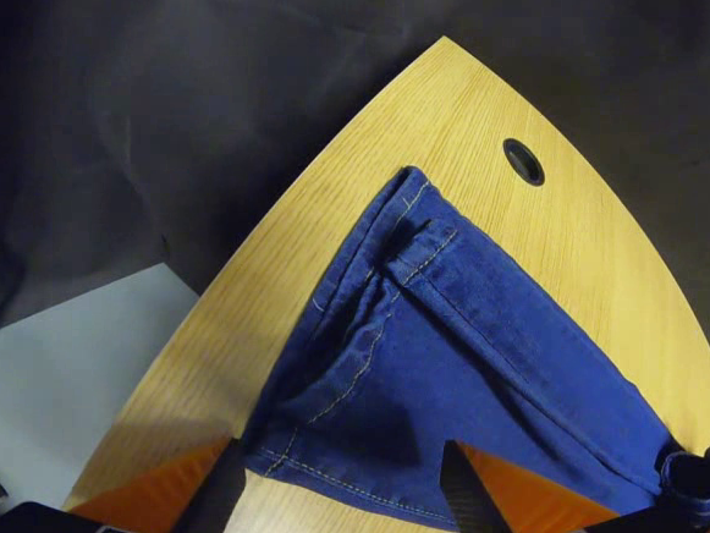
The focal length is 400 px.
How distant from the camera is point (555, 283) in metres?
0.26

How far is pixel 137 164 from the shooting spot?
0.40 meters

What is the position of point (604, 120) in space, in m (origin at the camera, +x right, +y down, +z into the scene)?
(0.276, -0.188, 0.342)

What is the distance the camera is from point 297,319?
6.52 inches

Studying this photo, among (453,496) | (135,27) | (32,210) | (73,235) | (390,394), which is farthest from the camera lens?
(73,235)

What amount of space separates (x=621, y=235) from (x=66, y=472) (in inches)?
42.82

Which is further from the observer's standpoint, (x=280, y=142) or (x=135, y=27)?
(x=280, y=142)

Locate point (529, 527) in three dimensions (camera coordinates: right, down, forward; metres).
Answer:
(0.046, 0.075, 0.072)

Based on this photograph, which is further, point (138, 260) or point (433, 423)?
point (138, 260)

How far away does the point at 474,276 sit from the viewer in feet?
0.68

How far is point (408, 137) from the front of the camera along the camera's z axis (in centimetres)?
25.1

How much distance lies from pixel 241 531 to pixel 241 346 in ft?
0.29

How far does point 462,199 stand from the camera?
246mm

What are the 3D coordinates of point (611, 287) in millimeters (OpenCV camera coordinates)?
(237, 19, 306)

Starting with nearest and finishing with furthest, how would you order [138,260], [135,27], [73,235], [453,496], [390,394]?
[453,496] < [390,394] < [135,27] < [73,235] < [138,260]

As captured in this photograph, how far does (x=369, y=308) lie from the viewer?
0.18 m

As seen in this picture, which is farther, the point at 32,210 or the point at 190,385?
the point at 32,210

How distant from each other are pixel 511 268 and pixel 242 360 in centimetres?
16.7

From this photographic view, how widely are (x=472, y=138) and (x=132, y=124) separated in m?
0.34

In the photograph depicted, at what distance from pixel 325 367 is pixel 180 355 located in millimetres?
60

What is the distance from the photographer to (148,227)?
505 mm

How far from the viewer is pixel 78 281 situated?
564 mm

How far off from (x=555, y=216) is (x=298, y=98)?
0.949 ft
